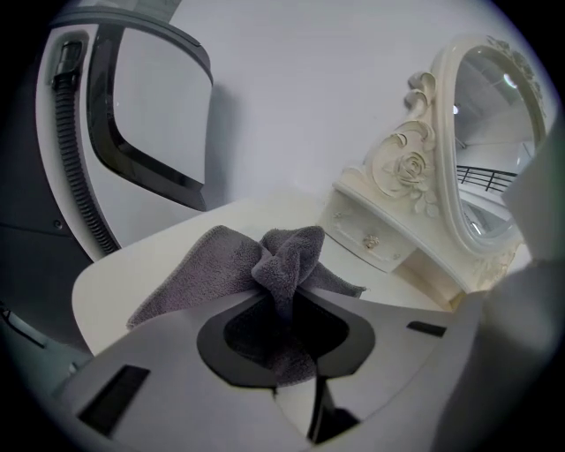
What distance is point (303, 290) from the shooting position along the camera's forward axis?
0.306ft

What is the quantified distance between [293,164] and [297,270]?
1.043 ft

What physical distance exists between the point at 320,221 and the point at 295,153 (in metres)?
0.209

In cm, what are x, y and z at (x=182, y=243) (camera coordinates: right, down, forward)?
(-10.4, 2.0, 12.1)

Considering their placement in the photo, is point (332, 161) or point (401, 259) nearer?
point (401, 259)

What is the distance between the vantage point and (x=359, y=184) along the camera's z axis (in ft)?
0.865

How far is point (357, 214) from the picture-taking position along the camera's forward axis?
188 millimetres

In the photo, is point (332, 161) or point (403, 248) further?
point (332, 161)

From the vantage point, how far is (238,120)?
36.4cm

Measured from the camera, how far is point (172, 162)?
0.223 meters

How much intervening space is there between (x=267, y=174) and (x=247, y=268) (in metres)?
0.346

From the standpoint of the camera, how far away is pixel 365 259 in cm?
20.6

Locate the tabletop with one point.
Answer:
(123,283)

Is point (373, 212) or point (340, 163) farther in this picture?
point (340, 163)

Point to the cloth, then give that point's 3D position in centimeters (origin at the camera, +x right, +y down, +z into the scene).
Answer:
(280, 266), at (-0.1, 3.2, 9.8)

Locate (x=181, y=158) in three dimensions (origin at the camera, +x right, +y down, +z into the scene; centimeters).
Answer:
(-22.8, -15.1, 24.6)

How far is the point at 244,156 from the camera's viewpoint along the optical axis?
0.410 metres

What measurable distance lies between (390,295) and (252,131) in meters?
0.526

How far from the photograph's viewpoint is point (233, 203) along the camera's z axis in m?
0.211

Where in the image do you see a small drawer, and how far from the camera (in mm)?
(372, 239), 189 mm
